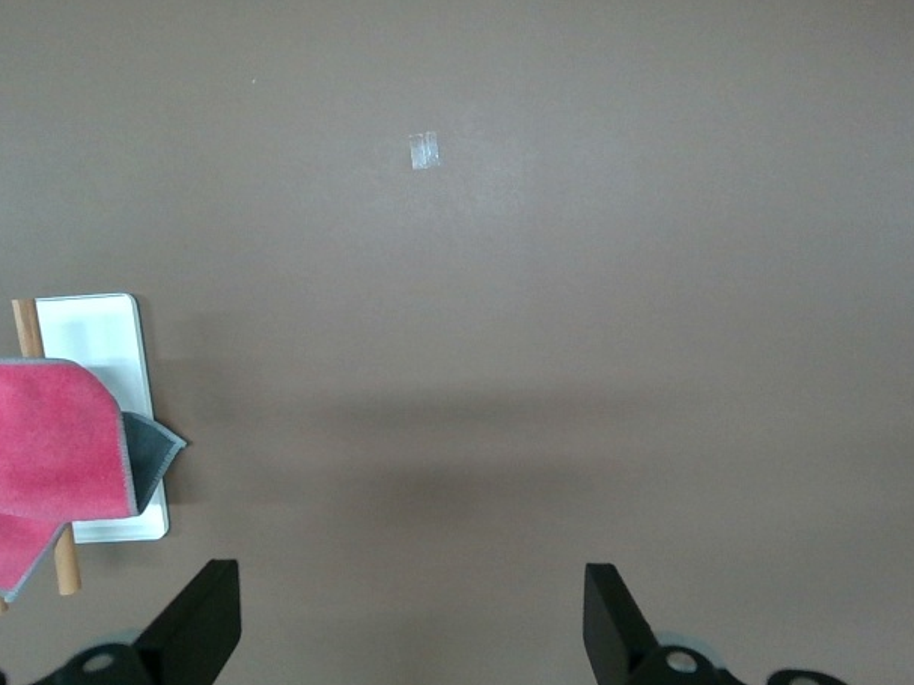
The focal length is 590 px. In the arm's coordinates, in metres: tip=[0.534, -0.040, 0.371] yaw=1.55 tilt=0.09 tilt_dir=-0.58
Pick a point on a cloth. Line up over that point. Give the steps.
Cloth: at (41, 435)
Going straight down, the gripper lands at: (461, 351)
Error right in the image: about -0.318 m
Error up in the image: about -0.041 m
Image right, in the arm's axes = (cos(yaw), sin(yaw)) = (cos(1.55), sin(1.55)) = (0.021, 1.000)
Image up, in the arm's axes = (-sin(yaw), cos(yaw)) = (-1.000, 0.021)
Move = error right * image right + error up * image up = -0.318 * (0.021, 1.000) + (-0.041) * (-1.000, 0.021) = (0.034, -0.319) m
New position = tip + move = (0.534, -0.040) + (0.034, -0.319) = (0.568, -0.359) m
Length of the move = sqrt(0.034^2 + (-0.319)^2) = 0.321 m
Already lined up (within 0.02 m)? 0.321 >= 0.02, so no
